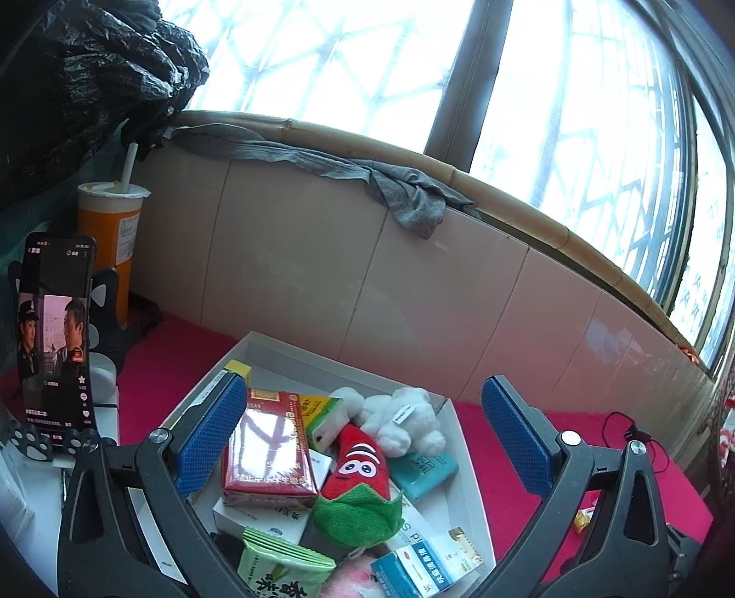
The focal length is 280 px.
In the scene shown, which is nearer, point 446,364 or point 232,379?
point 232,379

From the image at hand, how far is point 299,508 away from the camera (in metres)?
0.127

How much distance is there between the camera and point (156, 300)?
12.80 inches

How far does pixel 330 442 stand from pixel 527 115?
680 mm

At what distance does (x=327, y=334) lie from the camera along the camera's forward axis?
1.158 feet

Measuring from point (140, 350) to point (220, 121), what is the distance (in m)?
0.290

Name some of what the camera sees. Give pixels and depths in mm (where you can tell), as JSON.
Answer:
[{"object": "black bag", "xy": [83, 78]}, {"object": "red-and-green plush", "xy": [359, 483], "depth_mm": 139}, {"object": "red carton", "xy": [269, 449], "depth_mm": 141}, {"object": "orange drink cup", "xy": [110, 239]}, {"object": "white box tray", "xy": [459, 443], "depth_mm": 253}, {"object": "stand", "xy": [105, 377]}]

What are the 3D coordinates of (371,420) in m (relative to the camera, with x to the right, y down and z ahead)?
(0.006, 0.100, 0.221)

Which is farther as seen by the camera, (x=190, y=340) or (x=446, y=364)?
(x=446, y=364)

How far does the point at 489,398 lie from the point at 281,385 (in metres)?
0.253

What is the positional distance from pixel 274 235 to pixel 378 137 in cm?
31.2

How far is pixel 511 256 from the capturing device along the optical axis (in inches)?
13.04

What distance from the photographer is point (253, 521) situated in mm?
109

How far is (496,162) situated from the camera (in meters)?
0.484

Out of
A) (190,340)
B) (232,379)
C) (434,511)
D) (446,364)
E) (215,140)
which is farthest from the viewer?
(446,364)

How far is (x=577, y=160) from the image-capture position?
0.486m

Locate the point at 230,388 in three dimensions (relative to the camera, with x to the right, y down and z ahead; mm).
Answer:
(-48, 32, 91)

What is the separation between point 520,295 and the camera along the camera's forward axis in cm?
34.9
